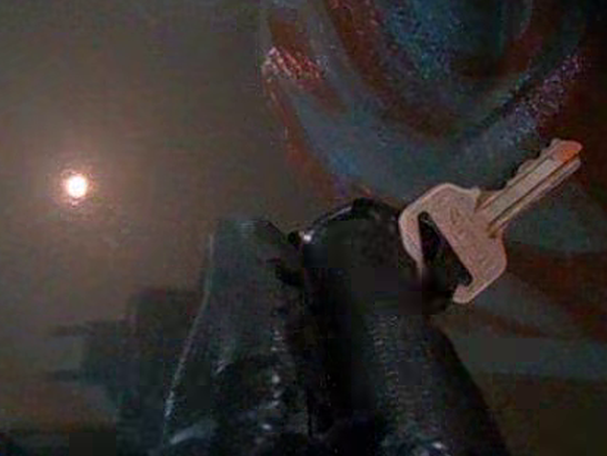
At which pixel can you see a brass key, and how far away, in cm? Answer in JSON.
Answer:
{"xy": [478, 225], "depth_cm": 10.1}

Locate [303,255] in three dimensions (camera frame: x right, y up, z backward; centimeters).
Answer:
(0.0, -0.4, -8.5)

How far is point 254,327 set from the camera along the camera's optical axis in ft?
0.21

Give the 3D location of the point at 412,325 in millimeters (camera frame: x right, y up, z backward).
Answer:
(12, -11, -71)

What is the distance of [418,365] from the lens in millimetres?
66

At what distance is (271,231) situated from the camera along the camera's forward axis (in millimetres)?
87

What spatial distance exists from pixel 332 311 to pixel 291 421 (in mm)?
18

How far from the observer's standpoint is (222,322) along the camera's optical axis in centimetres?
6.8

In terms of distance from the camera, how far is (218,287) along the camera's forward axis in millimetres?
73

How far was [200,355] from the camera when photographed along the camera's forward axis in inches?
2.61

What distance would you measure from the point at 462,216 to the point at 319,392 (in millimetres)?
47

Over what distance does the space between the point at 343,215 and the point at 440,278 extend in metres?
0.02

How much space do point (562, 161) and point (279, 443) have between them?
0.260 feet

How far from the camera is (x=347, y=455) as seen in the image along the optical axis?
0.06 m

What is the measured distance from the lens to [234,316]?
0.223 ft
